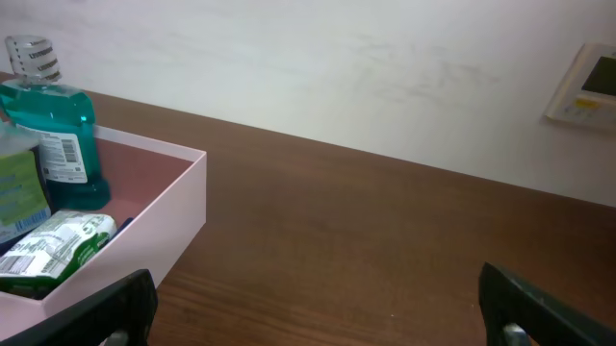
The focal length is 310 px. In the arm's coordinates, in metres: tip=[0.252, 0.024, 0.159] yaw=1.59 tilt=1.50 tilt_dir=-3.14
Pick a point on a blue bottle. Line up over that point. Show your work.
Blue bottle: pixel (48, 109)
Spot straight below the gripper: below the picture
Gap right in the picture ≈ -0.228 m
Gap up in the picture ≈ 0.205 m
Picture right, in the arm's axes = (cos(yaw), sin(yaw)) = (cos(1.59), sin(1.59)) = (-0.019, 1.000)
Picture up, in the arm's axes = (-sin(yaw), cos(yaw)) = (-1.000, -0.019)
Move = gap right * picture right + gap up * picture up = -0.228 * (-0.019, 1.000) + 0.205 * (-1.000, -0.019) = (-0.201, -0.232) m
New position = tip + move = (0.252, 0.024) + (-0.201, -0.232) = (0.051, -0.208) m
Distance to move = sqrt((-0.201)^2 + (-0.232)^2) = 0.307 m
Lined up already (within 0.02 m)? 0.307 >= 0.02, so no
